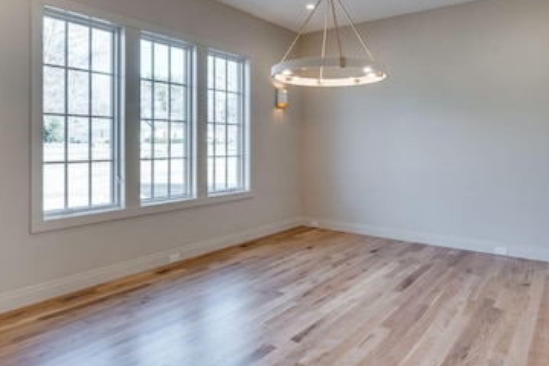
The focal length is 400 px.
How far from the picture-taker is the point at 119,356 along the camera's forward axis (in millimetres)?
2841

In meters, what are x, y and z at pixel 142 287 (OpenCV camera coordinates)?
(-1.20, 0.94, 4.05)

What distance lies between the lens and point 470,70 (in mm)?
4630

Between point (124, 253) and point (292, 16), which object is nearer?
point (124, 253)

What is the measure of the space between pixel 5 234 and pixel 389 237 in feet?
14.2

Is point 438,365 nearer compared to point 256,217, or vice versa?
point 438,365

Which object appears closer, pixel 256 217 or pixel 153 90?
pixel 153 90

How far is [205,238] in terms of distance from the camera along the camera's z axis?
513cm

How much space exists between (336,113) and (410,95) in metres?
1.24

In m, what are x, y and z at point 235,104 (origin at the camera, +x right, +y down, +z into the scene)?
(-0.51, -1.12, 5.53)

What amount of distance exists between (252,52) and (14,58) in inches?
112

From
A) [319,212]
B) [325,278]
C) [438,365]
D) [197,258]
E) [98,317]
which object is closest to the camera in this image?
[438,365]

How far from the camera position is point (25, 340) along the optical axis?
10.2 feet

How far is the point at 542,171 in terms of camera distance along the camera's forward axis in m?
4.25

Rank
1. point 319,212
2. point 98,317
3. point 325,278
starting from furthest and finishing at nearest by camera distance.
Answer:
point 319,212, point 325,278, point 98,317

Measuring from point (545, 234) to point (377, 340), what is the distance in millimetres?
2827

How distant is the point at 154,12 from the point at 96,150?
1.58 metres

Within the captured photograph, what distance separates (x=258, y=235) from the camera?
19.1ft

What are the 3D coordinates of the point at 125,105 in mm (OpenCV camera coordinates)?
(-1492, -817, 4206)

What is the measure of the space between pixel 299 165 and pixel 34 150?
12.4 feet

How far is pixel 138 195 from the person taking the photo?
14.4 feet

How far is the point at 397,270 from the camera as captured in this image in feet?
14.0

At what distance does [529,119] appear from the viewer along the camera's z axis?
4257mm
